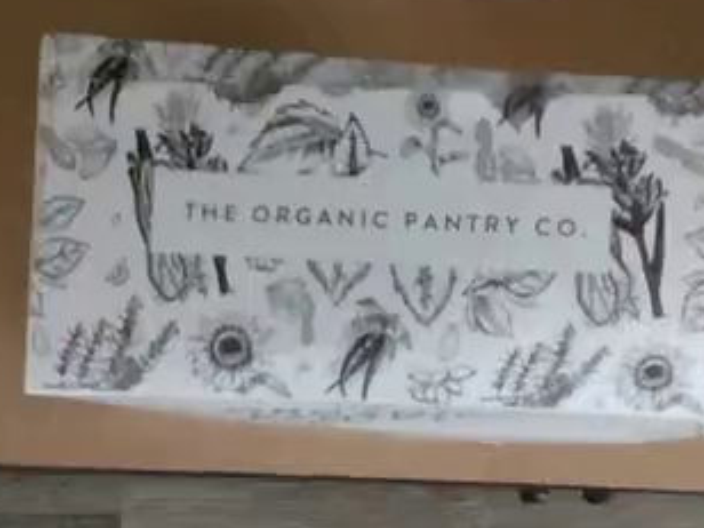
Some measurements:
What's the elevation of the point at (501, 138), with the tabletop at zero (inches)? about 7.6 in
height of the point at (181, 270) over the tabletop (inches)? about 7.3 in
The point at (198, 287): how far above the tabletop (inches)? about 7.3 in
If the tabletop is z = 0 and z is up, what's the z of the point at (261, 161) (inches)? about 7.4 in
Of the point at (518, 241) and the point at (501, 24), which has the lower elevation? the point at (501, 24)
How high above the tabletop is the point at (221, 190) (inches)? about 7.4 in
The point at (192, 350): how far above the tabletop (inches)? about 7.3 in
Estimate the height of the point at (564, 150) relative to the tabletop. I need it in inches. about 7.6 in
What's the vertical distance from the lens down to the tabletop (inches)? about 16.5 in
